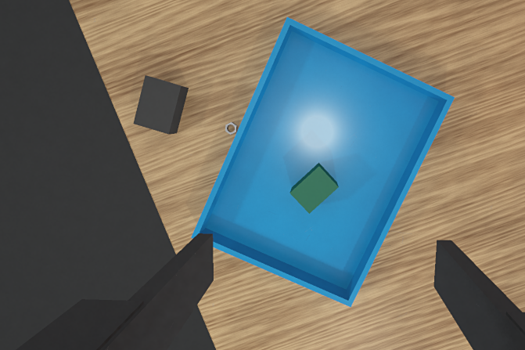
Operator: Operator question: how far should I jog the arm left/right and up/down to center on the tray at (336, 131)?
Robot: Needs 11 mm right and 43 mm up to point at the tray at (336, 131).
Operator: Operator question: how far should I jog the arm left/right and up/down to center on the block at (160, 105)?
Robot: Needs 138 mm left and 66 mm up to point at the block at (160, 105).
Operator: Operator question: how far should I jog the arm left/right and up/down to center on the nut at (227, 128)?
Robot: Needs 87 mm left and 46 mm up to point at the nut at (227, 128).
Operator: Operator question: how far should I jog the arm left/right and up/down to center on pixel (392, 134)?
Robot: Needs 60 mm right and 40 mm up to point at pixel (392, 134).
Operator: If the gripper were to line up with pixel (222, 190), would it shift left or right?
Robot: My answer: left.
